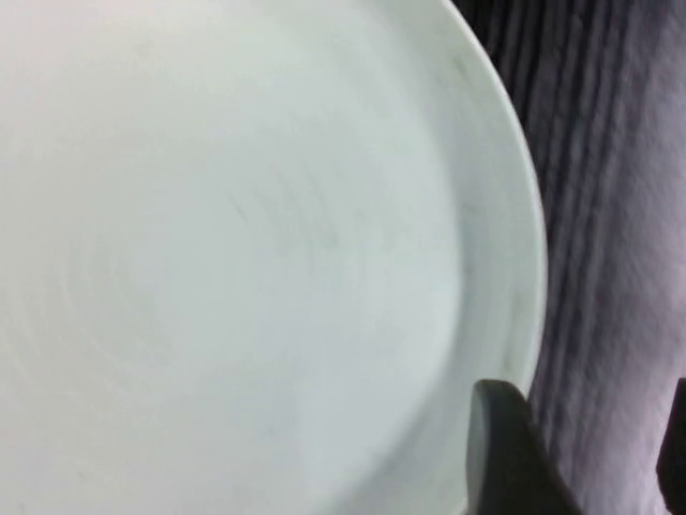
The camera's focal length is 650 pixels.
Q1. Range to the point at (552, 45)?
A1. 0.182 metres.

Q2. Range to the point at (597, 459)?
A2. 0.185 metres.

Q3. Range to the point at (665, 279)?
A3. 0.185 metres.

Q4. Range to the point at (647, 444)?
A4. 0.184 metres.

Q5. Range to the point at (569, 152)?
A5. 0.182 metres.

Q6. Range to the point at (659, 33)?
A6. 0.180 metres.

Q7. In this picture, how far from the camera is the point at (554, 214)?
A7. 0.182 metres.

